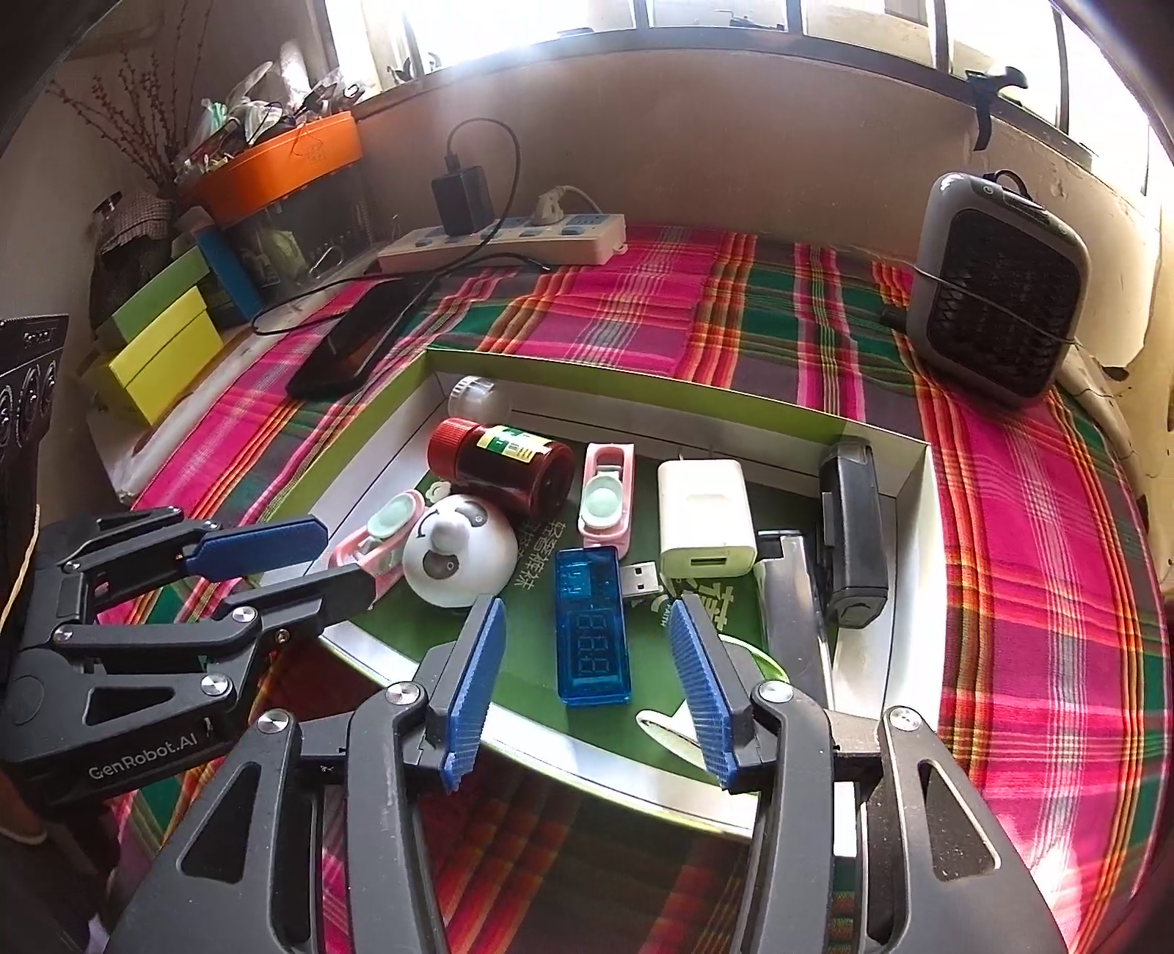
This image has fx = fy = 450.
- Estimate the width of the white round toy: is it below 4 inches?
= Yes
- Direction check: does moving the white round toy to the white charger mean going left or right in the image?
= right
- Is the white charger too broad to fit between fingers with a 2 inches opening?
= No
